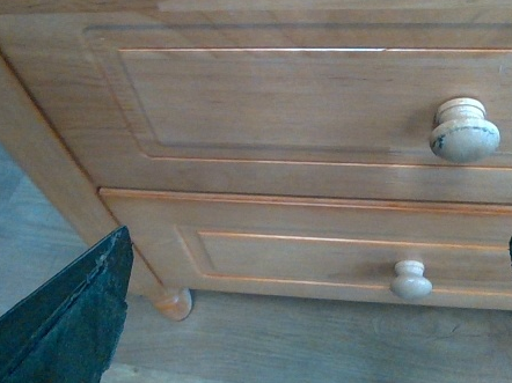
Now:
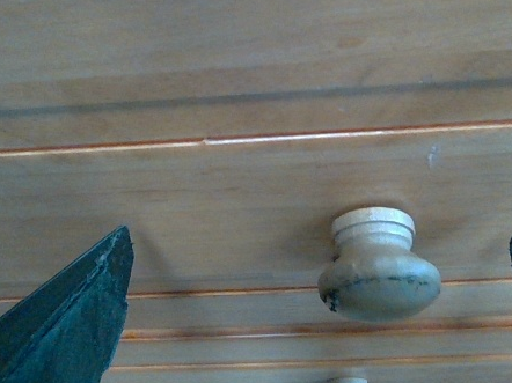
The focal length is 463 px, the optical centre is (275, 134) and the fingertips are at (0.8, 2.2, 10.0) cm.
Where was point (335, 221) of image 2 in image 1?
[441, 106]
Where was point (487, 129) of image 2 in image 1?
out of view
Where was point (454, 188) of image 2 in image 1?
[511, 89]
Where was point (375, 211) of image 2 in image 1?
[465, 99]
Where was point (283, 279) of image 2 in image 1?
[395, 153]
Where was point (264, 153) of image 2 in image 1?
[414, 58]
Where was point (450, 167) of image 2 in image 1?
[510, 74]
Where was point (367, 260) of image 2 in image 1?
[462, 119]
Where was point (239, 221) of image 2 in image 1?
[385, 103]
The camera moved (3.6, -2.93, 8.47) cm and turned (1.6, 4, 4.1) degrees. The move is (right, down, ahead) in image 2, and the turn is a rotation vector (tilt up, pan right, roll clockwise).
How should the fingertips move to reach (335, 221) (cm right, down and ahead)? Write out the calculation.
In image 1: (441, 106)
Lens distortion: small
With the camera's turn undone = (441, 106) rotated by (-1.6, -4, -4.1) degrees = (403, 109)
Shift in y = 109 - 221 = -112 px
Pixels from centre = 109 - 134 = -25 px
Depth = (focal length · move down - pixels from centre · move ahead) / shift = (463 · (-2.93) - (-25) · 8.47) / (-112) = (-1356.59 - (-211.75)) / (-112) = -1144.84 / (-112) = 10.2 cm
Right of the camera = (x - centre x) · depth / focal length = (335 - 275) · 10.2 / 463 = 1.3 cm
Down from the camera = (y - centre y) · depth / focal length = (221 - 134) · 10.2 / 463 = 1.9 cm
From the fingertips = (right, down, depth) - fingertips = (1.3, 1.9, 10.2) - (0.8, 2.2, 10.0) = (0.5, -0.3, 0.2) cm
Would the fingertips close on that exact spot? yes
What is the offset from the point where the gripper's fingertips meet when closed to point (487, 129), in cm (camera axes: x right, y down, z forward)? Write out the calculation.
In image 1: out of view, so can't triangulate
Depth ≈ 8.1 cm
Right of the camera = (x - centre x) · depth / focal length = (487 - 275) · 8.1 / 463 = 3.7 cm
Down from the camera = (y - centre y) · depth / focal length = (129 - 134) · 8.1 / 463 = -0.1 cm
From the fingertips = (right, down, depth) - fingertips = (3.7, -0.1, 8.1) - (0.8, 2.2, 10.0) = (2.9, -2.3, -1.9) cm
Would the fingertips close on that exact spot? no
